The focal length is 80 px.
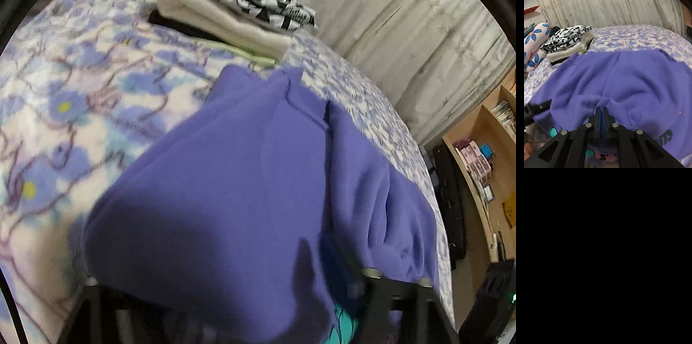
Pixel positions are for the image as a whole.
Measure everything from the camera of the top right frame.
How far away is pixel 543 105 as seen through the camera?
0.108m

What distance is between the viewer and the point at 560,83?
0.203 meters

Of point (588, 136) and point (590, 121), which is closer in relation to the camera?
point (588, 136)

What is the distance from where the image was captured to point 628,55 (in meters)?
0.192

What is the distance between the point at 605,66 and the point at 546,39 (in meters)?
0.956

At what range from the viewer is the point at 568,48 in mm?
364

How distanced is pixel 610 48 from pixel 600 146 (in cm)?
38.9

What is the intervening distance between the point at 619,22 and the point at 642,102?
131.8 cm

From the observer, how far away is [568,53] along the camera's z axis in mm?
381

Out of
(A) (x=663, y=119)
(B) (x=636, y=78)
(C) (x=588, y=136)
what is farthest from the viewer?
(B) (x=636, y=78)

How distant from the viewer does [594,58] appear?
0.686 ft

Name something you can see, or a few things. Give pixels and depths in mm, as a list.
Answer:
- sweatshirt [633,80]: 135 mm

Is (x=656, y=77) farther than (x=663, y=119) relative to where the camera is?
Yes

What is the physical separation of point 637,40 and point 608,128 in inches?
18.12

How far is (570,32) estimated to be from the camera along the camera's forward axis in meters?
0.380

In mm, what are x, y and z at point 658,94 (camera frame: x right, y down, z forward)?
(84, 16, 111)

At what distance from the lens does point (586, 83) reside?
15.6 cm

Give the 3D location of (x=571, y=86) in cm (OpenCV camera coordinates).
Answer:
(-7.8, 0.4, 15.4)
